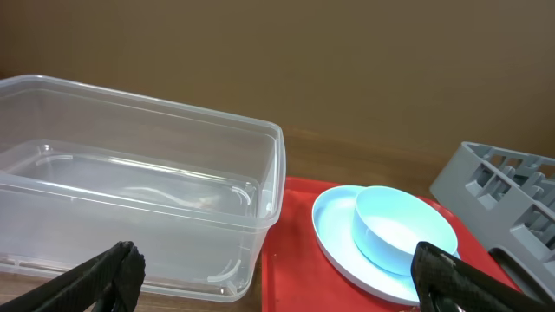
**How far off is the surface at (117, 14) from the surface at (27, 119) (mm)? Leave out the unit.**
259

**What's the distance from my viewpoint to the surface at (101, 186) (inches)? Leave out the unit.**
13.5

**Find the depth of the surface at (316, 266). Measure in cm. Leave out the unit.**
30.9

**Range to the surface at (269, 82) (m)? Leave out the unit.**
0.568

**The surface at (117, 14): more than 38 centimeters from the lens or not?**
yes

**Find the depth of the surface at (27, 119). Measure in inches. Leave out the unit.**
13.5

